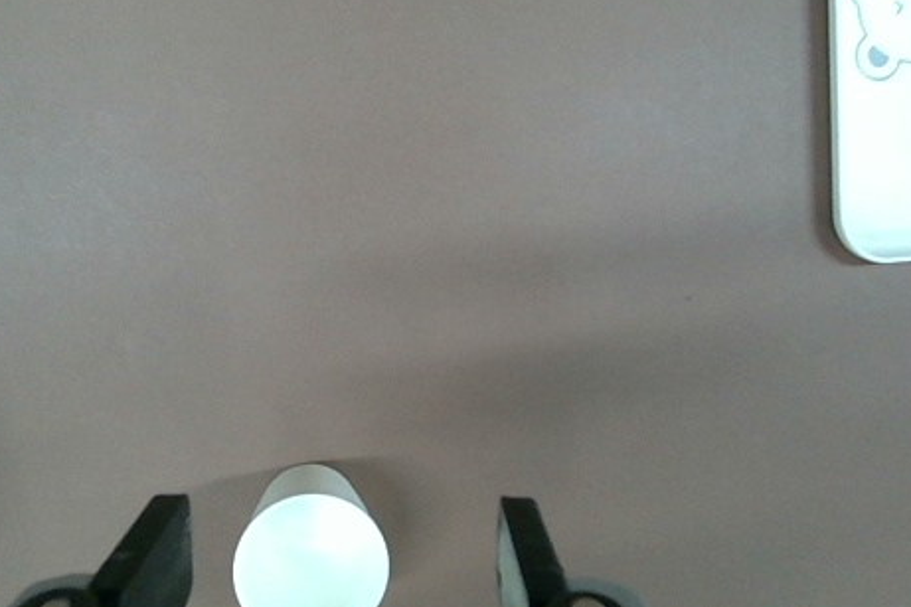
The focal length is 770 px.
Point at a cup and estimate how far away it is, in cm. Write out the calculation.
Pixel: (311, 558)
Opposite edges: (249, 525), (382, 595)
Size in pixels = sqrt((382 - 249)^2 + (595 - 525)^2) = 150 px
Actual size: about 7.4 cm
Distance from the camera = focal length * actual size / size in pixels = 770 * 7.4 / 150 = 38.0 cm
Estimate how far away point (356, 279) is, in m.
0.454
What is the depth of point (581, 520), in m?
0.479
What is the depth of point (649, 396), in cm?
48.0
